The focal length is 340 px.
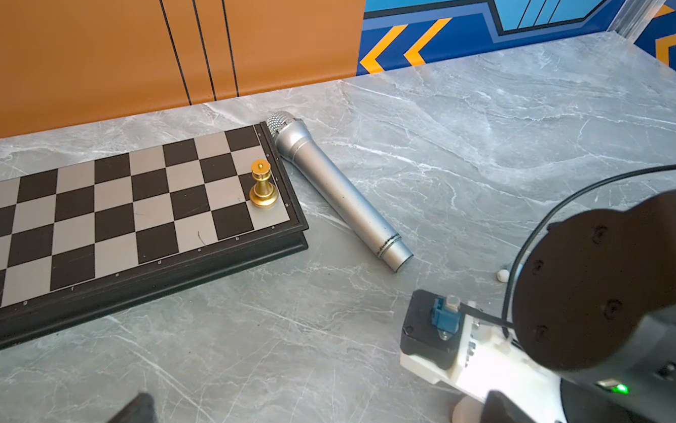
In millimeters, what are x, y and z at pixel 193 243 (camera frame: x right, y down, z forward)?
(-137, 28, 313)

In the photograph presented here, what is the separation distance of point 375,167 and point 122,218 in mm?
290

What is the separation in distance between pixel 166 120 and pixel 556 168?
1.737 ft

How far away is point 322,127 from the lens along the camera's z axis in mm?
479

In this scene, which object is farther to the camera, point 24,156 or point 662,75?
point 662,75

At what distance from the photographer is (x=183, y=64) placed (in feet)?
1.53

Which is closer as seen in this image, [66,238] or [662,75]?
[66,238]

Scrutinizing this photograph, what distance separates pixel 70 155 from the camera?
41.2cm

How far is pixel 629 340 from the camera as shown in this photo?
103 mm

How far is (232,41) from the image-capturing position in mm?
471

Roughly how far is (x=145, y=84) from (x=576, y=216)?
517mm

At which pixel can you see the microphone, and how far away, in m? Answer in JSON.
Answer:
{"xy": [339, 188], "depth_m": 0.376}

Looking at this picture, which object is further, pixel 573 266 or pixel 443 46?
pixel 443 46

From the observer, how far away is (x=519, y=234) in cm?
40.1

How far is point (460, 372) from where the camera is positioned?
0.630 ft

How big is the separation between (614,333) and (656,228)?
0.106 feet

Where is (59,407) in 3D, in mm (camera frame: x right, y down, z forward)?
(-225, 148, 260)

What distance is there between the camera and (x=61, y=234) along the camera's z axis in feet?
1.00
